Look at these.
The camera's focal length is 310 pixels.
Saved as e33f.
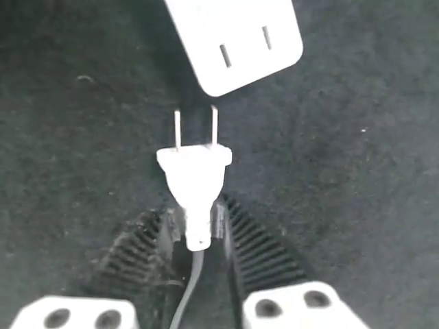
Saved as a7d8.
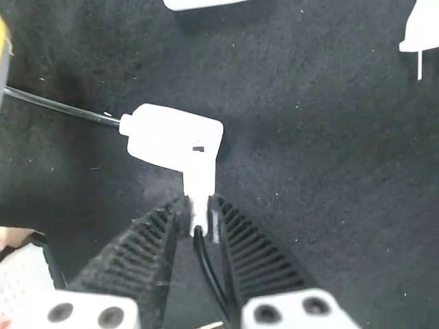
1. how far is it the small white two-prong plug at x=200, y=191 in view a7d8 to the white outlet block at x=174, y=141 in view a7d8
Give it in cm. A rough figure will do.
~5 centimetres
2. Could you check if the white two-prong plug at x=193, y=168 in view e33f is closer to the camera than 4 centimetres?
nope
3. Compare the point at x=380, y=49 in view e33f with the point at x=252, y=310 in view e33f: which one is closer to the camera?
the point at x=252, y=310 in view e33f
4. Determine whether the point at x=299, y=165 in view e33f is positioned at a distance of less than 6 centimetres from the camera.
nope
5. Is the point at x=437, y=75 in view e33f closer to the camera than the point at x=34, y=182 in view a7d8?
yep
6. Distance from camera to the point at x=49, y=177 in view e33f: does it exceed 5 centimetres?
yep
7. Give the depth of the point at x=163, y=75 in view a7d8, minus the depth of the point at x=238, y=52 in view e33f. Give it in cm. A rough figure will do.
9 centimetres
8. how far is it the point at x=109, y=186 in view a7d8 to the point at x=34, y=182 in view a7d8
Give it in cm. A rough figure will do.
~5 centimetres
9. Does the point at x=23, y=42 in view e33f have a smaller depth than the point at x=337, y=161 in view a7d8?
yep
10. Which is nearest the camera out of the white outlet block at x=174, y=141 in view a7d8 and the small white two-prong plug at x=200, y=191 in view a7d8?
the small white two-prong plug
